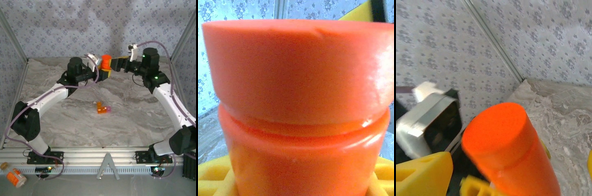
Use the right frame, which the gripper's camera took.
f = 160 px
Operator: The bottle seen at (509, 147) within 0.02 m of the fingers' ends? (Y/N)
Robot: Y
